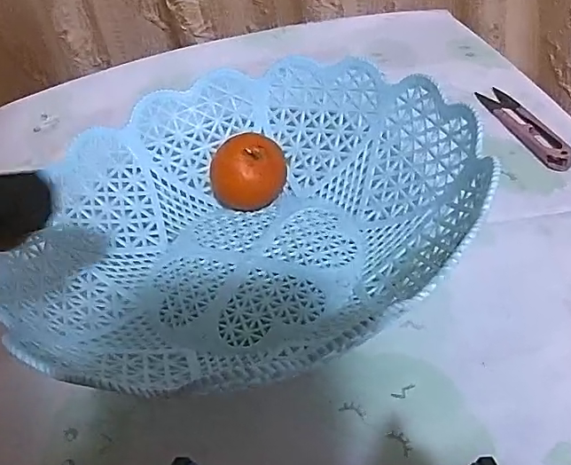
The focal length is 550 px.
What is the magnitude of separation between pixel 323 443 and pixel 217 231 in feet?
0.43

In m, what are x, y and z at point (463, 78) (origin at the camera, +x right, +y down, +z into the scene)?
(0.123, -0.113, 0.366)

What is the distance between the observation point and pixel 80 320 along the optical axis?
21.7 centimetres

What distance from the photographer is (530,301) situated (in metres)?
0.20

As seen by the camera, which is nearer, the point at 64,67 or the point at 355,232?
the point at 355,232

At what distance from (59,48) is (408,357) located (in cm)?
59.8

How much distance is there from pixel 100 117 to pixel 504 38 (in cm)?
55.9

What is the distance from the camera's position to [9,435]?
0.678ft

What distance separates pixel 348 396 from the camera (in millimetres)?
187

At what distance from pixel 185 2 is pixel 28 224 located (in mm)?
518

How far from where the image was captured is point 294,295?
228 mm

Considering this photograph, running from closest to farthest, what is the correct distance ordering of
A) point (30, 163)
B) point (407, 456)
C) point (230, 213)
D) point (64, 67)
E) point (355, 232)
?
point (407, 456) < point (355, 232) < point (230, 213) < point (30, 163) < point (64, 67)

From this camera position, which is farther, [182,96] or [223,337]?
[182,96]

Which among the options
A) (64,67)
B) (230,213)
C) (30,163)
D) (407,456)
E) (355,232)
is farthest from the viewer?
(64,67)

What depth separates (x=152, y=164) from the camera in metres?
0.29

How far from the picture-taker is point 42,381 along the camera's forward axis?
22.7cm

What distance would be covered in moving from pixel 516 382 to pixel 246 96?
0.21m

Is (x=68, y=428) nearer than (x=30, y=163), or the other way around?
(x=68, y=428)

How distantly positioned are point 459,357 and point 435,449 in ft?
0.13

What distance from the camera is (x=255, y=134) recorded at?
10.77 inches

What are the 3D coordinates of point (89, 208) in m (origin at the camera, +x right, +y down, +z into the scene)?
(-0.101, -0.015, 0.270)

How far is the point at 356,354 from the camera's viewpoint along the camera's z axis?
20.1cm

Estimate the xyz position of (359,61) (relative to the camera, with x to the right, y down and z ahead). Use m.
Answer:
(0.037, -0.089, 0.273)
